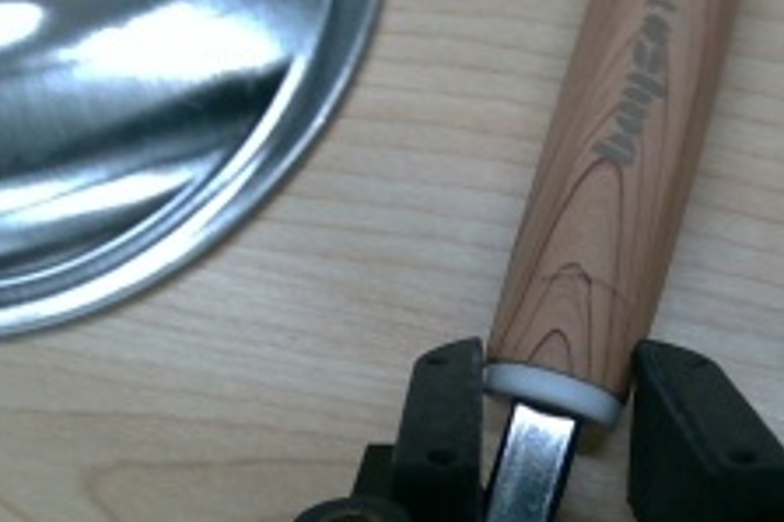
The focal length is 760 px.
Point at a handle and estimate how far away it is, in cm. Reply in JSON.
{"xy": [607, 201], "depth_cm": 9.1}
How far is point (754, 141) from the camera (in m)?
0.126
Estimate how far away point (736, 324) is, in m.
0.120
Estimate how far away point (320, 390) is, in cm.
12.4
